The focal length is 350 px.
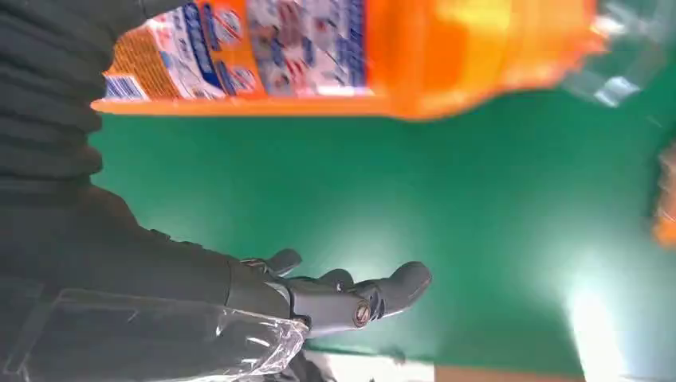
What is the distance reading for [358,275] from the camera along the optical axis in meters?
0.38

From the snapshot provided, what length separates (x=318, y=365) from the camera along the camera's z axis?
0.61 m

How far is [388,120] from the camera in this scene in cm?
23.8

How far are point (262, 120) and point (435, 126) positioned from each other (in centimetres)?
12.7

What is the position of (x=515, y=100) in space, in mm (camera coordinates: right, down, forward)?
(109, -57, 210)

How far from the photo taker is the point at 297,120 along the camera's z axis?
0.832 ft

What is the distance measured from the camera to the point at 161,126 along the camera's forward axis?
0.29m

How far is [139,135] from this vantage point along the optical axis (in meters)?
0.30

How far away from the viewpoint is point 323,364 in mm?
600

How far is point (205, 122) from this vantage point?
0.904 feet

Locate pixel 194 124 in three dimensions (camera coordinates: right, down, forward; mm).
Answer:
(-117, -56, 279)

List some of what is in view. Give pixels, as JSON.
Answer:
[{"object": "bottle", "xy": [359, 56]}]
